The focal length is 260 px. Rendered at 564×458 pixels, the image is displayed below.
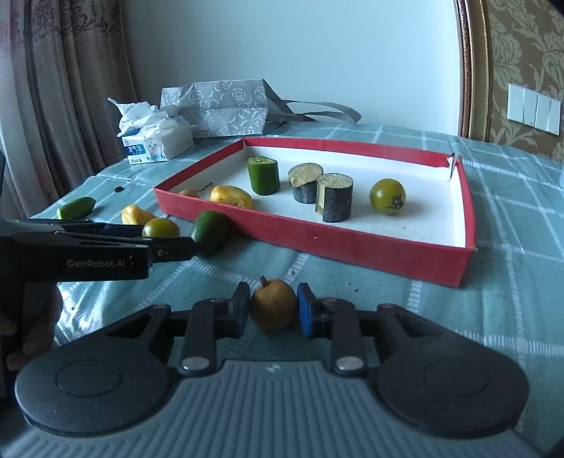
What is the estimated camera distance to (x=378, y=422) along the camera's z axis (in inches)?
1.44

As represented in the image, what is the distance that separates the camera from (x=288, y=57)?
0.672m

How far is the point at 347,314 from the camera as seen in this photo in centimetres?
8.3

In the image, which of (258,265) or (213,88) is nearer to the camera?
(258,265)

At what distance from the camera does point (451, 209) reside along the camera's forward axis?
224 millimetres

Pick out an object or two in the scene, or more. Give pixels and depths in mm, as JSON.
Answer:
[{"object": "green fruit", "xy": [76, 208], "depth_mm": 323}, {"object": "small brown pear-like fruit", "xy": [274, 305], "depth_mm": 122}, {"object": "red tray", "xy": [353, 243], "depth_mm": 174}]

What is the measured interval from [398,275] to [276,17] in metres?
0.790

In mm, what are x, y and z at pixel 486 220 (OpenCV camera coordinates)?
(221, -4, 204)

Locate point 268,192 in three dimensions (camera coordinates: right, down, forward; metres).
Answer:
(-0.004, -0.035, 0.294)

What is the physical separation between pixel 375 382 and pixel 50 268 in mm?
146

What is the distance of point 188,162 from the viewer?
1.500ft

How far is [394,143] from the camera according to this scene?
0.406m

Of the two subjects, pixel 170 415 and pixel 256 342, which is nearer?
pixel 170 415

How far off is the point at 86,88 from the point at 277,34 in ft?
2.455

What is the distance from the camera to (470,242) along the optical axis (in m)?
0.145

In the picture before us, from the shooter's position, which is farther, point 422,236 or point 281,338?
point 422,236

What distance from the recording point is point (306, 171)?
26.2cm

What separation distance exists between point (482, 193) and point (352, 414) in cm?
32.5
